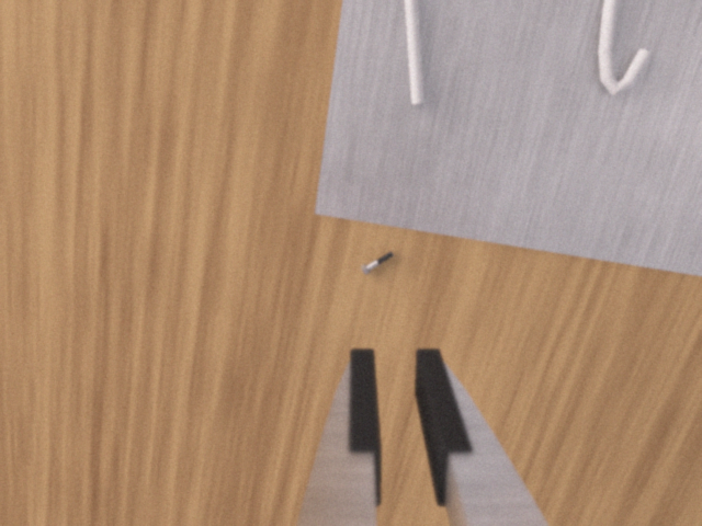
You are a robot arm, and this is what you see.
What is the distance between the camera and the bolt at column 376, row 263? Answer: 23.5 centimeters.
Does the gap between the lens and the spot at column 489, row 55 exceed 33 centimeters? (Y/N) Answer: N.
Would you say the spot at column 14, row 253 sits under 52 centimeters away from the camera? (Y/N) Answer: Y.
Check whether the distance from the camera to the spot at column 384, row 115 is below 10 centimeters. (Y/N) Answer: N.
How much deeper does the spot at column 403, row 385 sit in the image than the spot at column 544, row 184? Answer: 3.8 centimeters.
I'd like the distance from the camera to the spot at column 686, row 241. Answer: 22.6 centimeters.
How far is the spot at column 371, row 318 from where the picture was taken? Answer: 24.8 centimeters.
